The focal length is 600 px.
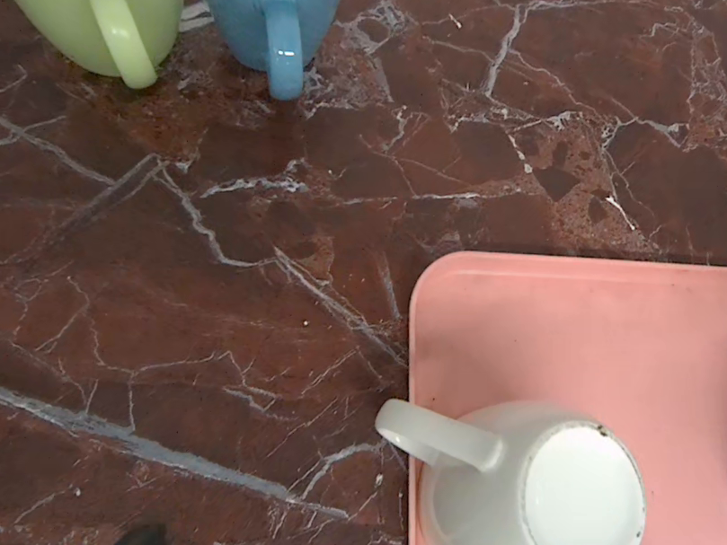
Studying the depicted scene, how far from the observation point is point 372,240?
1.158 ft

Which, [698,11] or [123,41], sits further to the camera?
[698,11]

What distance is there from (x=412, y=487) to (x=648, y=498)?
13.8cm

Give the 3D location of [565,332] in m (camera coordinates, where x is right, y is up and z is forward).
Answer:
(0.121, -0.034, 0.348)

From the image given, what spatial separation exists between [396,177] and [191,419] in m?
0.163

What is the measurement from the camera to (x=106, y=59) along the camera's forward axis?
1.089ft

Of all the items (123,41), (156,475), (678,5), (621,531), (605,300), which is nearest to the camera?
(621,531)

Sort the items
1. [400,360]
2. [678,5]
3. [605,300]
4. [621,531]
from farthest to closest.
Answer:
[678,5] → [605,300] → [400,360] → [621,531]

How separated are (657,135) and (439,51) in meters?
0.168

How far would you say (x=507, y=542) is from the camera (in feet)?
0.738

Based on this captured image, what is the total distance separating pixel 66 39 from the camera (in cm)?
31.7

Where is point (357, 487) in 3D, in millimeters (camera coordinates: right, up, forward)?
(0, -99, 316)

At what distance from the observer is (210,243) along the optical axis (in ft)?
1.121

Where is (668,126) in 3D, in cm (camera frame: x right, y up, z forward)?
(22.4, 10.1, 40.6)

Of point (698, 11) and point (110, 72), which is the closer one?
point (110, 72)

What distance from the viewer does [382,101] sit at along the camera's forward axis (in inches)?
14.94

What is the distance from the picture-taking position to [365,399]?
328 millimetres

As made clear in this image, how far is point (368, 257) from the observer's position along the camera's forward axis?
13.76 inches

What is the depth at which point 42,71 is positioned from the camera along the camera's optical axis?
14.06 inches

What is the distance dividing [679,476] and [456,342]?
151 mm

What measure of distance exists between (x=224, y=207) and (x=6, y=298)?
0.336ft

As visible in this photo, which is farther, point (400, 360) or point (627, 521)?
point (400, 360)

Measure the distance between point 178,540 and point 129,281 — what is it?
0.117 metres
